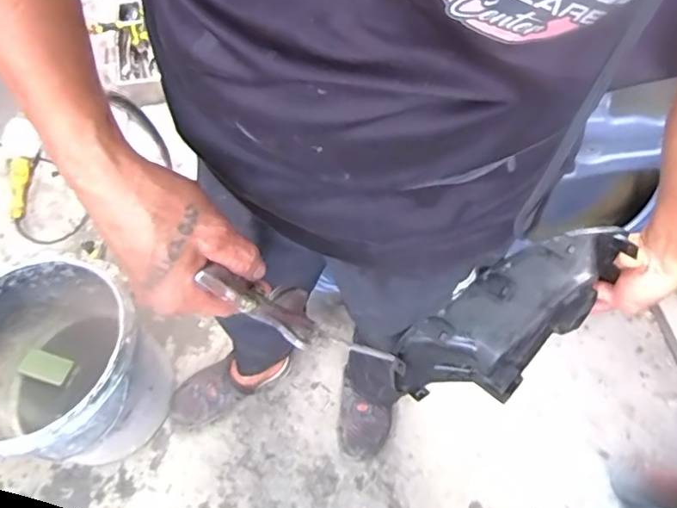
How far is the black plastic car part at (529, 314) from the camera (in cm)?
58.2
